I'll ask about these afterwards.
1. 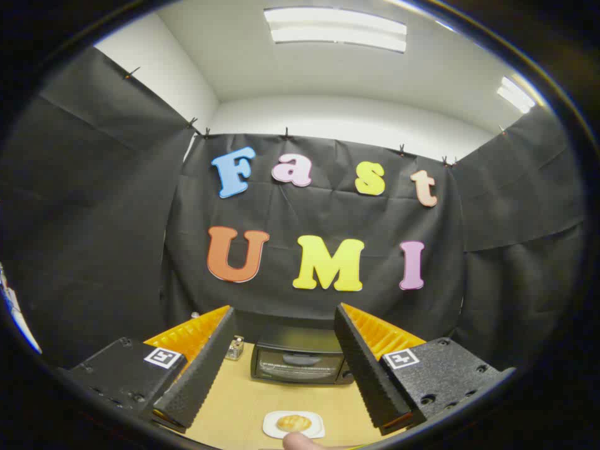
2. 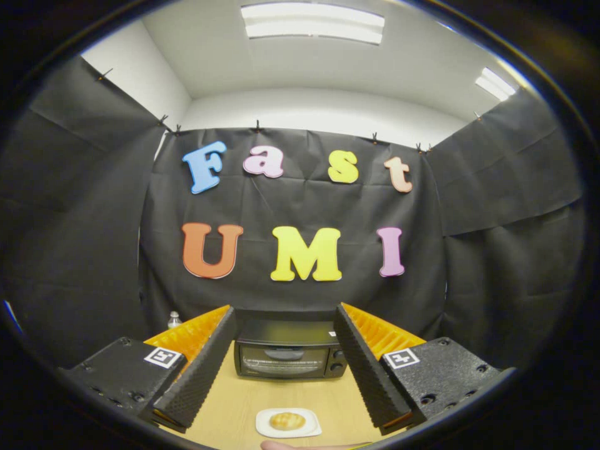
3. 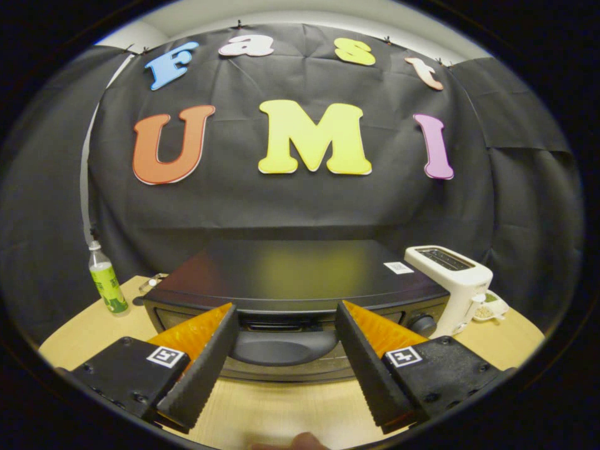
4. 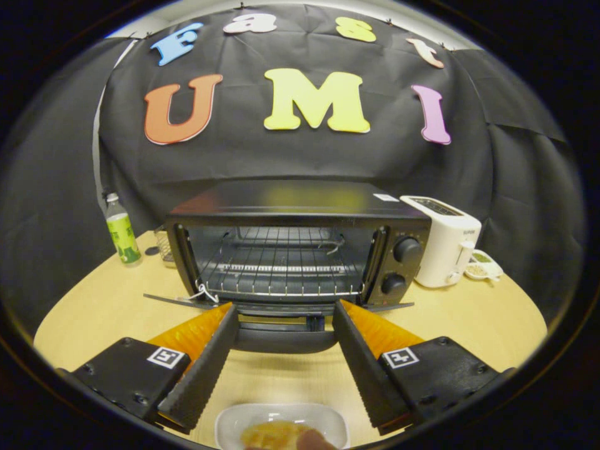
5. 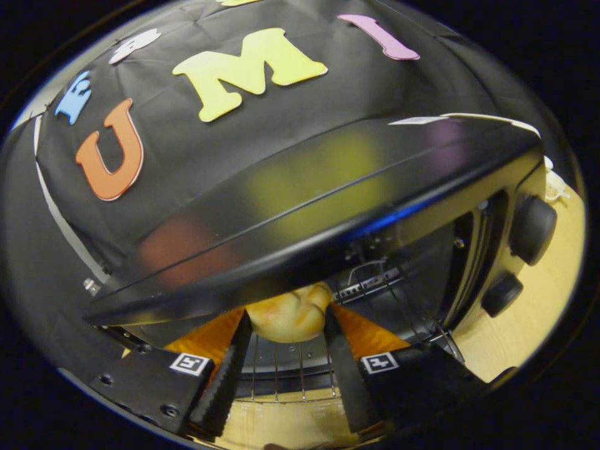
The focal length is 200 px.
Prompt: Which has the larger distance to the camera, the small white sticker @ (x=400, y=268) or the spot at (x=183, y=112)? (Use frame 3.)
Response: the spot at (x=183, y=112)

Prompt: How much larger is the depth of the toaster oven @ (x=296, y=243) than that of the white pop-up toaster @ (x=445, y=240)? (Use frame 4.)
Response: 15.7 centimeters

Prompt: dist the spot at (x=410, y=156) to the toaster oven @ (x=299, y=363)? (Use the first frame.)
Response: 154.7 centimeters

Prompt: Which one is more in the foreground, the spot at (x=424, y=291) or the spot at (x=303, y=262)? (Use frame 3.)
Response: the spot at (x=424, y=291)

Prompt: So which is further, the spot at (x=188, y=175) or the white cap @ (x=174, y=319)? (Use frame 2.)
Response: the spot at (x=188, y=175)

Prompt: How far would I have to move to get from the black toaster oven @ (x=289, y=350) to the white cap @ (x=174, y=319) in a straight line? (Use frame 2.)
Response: 42.4 centimeters

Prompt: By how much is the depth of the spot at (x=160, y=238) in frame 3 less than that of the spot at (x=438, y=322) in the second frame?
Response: 40.6 centimeters

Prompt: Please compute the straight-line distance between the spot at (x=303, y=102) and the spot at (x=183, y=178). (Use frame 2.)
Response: 155.2 centimeters

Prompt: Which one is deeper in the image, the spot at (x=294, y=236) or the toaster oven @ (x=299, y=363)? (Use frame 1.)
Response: the spot at (x=294, y=236)

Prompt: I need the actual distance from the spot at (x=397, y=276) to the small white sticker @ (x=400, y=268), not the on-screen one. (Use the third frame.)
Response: 2.5 centimeters

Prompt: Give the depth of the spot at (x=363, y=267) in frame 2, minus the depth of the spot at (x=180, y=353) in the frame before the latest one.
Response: 92.4 centimeters

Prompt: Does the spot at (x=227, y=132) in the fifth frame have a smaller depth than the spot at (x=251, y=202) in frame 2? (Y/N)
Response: Y

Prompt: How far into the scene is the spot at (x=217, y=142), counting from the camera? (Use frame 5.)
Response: 39.2 centimeters

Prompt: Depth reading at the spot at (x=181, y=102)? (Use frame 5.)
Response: 34.0 centimeters

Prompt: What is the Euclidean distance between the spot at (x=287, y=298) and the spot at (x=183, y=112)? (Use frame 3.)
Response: 71.1 centimeters

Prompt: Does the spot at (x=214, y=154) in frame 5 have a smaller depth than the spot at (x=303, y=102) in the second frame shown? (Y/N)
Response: Y

